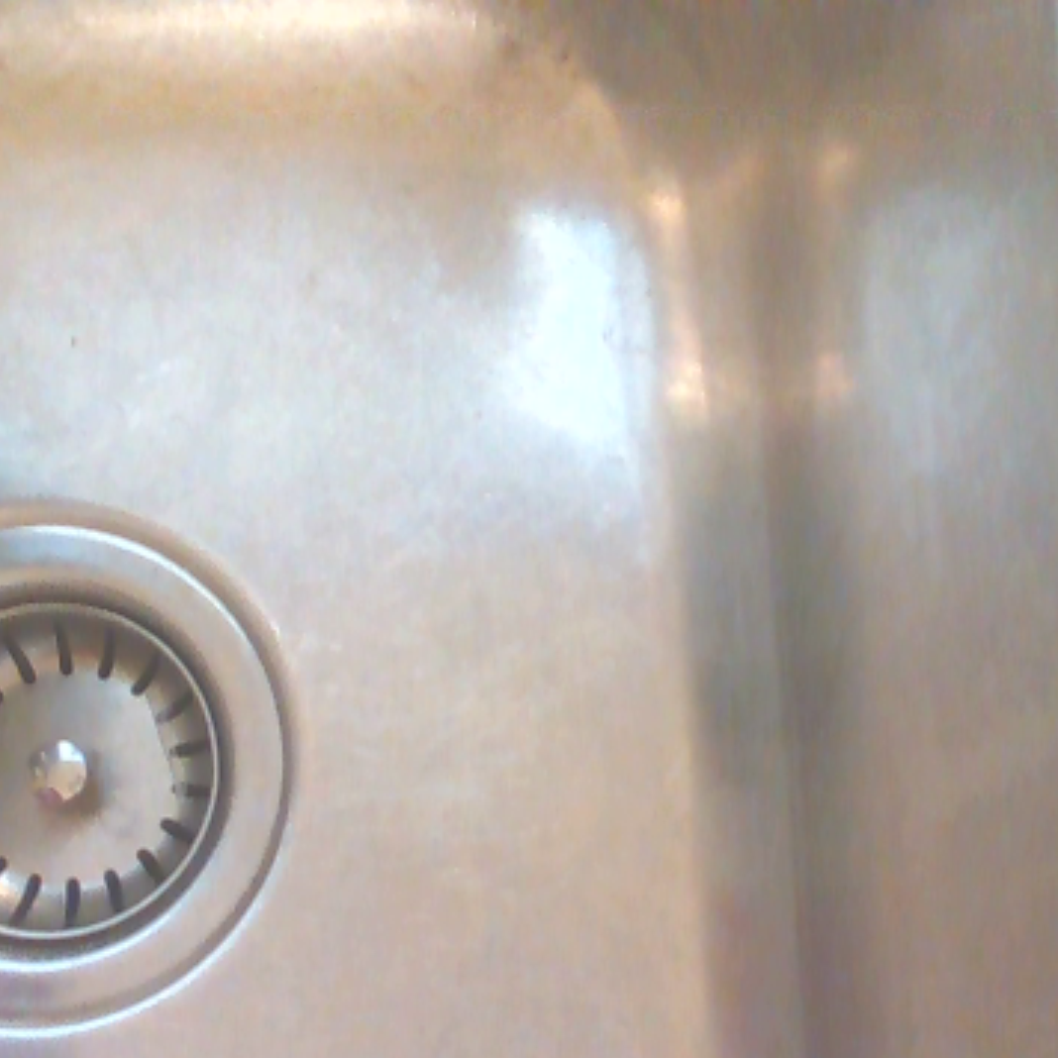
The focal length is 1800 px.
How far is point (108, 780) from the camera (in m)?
0.388
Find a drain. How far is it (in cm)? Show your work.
Location: (52, 741)
Edges: (49, 607), (49, 943)
Span in pixels = 943 - 607 = 336 px
Physical span ≈ 7.2 cm
Distance = focal length × physical span / span in pixels = 1800 × 7.2 / 336 = 38.6 cm
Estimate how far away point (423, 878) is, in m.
0.389
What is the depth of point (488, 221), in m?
0.400
